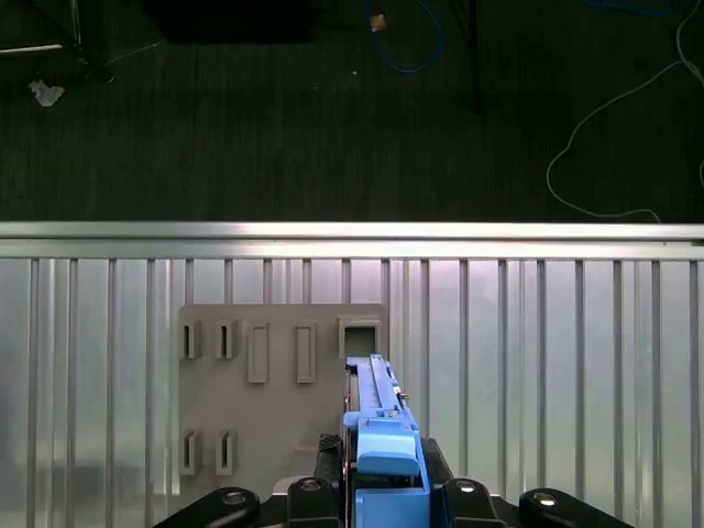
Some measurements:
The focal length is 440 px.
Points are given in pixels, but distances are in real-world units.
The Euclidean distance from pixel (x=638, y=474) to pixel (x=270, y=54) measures 4.3ft.
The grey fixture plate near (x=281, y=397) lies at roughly 1.4ft from the camera.
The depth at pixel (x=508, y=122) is 4.2ft.
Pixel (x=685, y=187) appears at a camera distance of 4.2ft.
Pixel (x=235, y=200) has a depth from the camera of 4.2ft.
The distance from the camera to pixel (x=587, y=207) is 4.2ft.
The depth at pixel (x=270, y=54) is 4.2ft.
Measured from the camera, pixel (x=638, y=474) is 1.4ft away.
